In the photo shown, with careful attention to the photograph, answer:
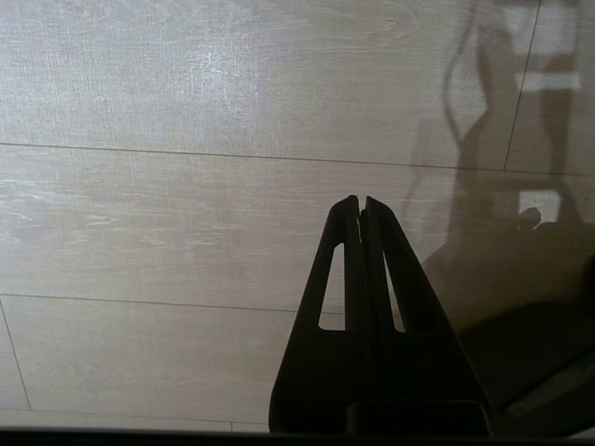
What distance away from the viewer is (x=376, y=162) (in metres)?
0.438

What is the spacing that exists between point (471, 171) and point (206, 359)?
419 millimetres

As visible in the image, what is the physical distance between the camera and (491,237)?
1.503 feet

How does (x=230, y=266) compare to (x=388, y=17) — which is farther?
(x=230, y=266)

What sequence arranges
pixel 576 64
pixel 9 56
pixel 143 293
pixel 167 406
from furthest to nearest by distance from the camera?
pixel 167 406, pixel 143 293, pixel 9 56, pixel 576 64

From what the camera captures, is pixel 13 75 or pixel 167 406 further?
pixel 167 406

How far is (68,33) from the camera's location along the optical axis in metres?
0.419

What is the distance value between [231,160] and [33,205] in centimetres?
24.8

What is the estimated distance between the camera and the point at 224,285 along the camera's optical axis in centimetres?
51.1

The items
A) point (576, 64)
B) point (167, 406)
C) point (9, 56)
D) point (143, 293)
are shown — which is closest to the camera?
point (576, 64)

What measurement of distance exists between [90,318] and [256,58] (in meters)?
0.398

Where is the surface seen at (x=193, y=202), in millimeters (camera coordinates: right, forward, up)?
(-120, 474, 23)

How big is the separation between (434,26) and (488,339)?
1.165 feet

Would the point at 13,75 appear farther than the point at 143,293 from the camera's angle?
No

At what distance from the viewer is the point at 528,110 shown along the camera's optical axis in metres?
0.404

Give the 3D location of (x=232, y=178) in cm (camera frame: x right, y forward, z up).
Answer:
(-7.3, 45.9, 5.1)

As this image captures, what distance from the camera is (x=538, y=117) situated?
406 mm

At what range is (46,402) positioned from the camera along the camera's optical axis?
24.07 inches

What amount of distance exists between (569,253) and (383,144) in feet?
0.861

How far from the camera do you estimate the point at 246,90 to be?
0.423 m

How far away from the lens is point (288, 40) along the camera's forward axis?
40.2 cm

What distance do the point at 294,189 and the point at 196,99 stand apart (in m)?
0.140

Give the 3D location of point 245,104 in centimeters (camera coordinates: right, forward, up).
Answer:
(-5.4, 42.8, 12.4)
